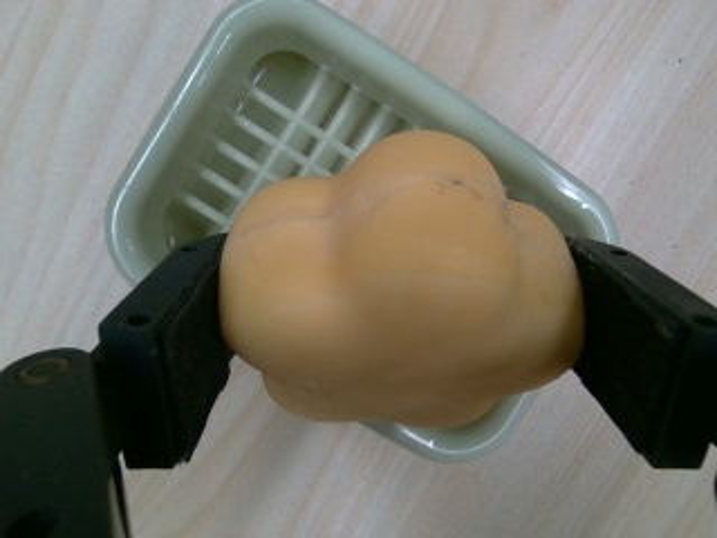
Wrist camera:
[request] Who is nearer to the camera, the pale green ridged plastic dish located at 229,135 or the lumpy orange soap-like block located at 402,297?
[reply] lumpy orange soap-like block
